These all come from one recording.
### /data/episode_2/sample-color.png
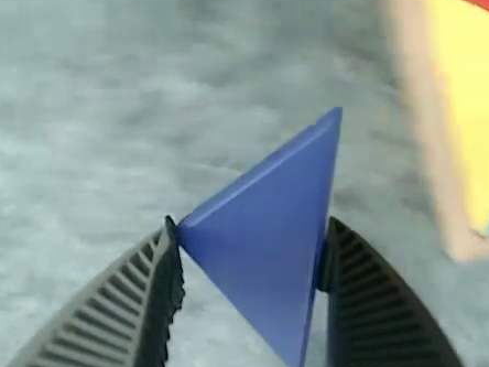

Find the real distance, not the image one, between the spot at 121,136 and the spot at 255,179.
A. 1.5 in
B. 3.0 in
B.
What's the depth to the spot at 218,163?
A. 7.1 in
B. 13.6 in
A.
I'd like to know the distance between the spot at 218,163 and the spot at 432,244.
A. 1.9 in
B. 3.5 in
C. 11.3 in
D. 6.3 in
B.
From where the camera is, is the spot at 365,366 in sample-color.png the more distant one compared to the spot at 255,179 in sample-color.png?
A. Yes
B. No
B.
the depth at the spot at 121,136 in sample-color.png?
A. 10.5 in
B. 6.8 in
B.
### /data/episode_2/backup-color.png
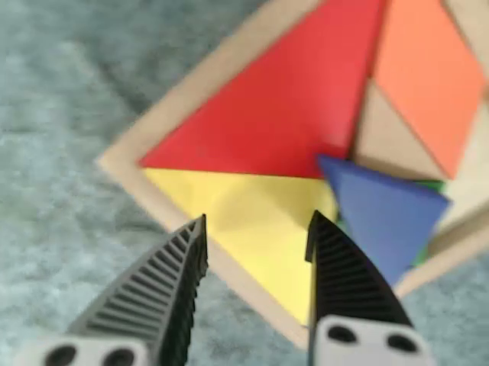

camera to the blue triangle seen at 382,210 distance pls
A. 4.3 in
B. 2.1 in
A.
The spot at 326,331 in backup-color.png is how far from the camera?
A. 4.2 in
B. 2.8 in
B.
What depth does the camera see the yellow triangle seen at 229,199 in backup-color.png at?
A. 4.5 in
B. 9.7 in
A.
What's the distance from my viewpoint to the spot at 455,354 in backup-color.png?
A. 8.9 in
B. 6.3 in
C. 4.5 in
B.
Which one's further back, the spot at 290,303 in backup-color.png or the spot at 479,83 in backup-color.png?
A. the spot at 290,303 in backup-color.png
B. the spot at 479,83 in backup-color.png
A.
